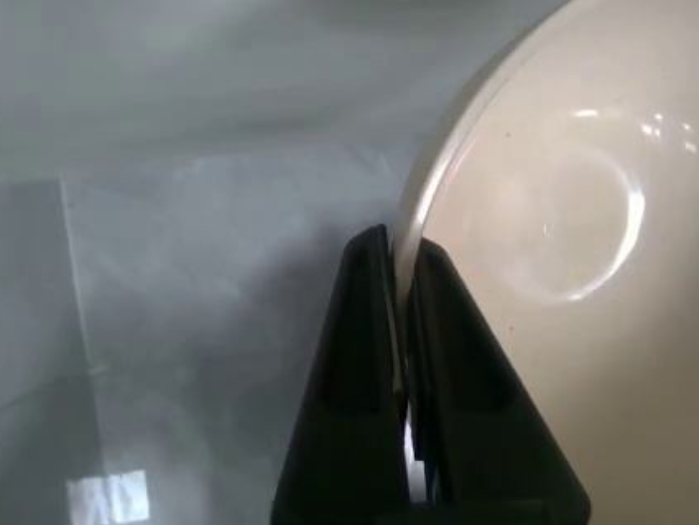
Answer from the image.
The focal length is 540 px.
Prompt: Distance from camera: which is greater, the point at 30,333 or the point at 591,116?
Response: The point at 30,333.

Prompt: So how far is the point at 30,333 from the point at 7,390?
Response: 2.5 inches.

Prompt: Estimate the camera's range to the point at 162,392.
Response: 24.8 inches.

